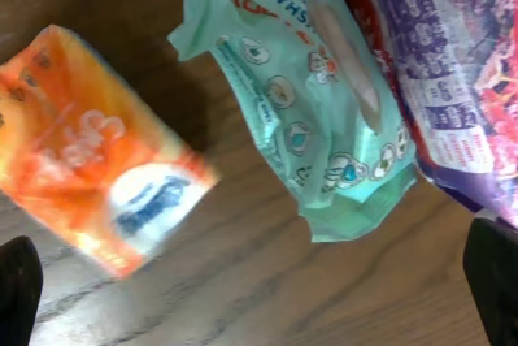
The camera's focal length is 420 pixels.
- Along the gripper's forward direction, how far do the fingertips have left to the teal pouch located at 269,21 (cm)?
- 5.6 cm
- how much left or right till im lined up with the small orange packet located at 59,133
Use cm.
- left: 5.6 cm
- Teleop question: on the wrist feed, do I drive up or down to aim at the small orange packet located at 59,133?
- up
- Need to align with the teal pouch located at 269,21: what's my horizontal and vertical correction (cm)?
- right: 0.8 cm, then up: 4.3 cm
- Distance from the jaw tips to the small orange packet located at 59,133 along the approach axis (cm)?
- 4.2 cm
